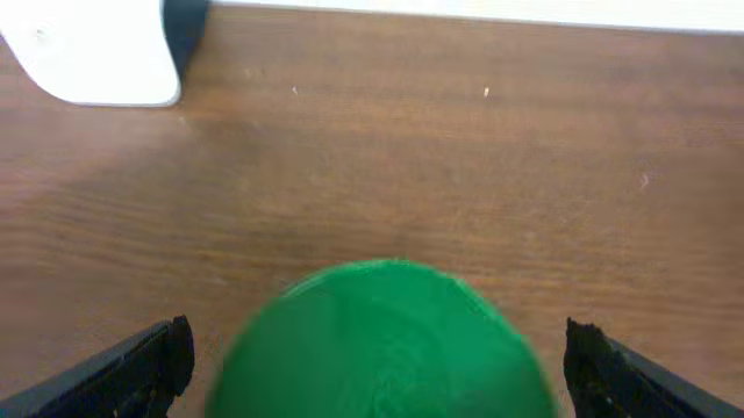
the scanner at x=94, y=52 depth along approach from fingertips: 16 cm
wrist image vertical delta from the gripper's centerline to the scanner at x=94, y=52: up by 6 cm
fingertip-to-scanner at x=94, y=52 lateral offset: left by 16 cm
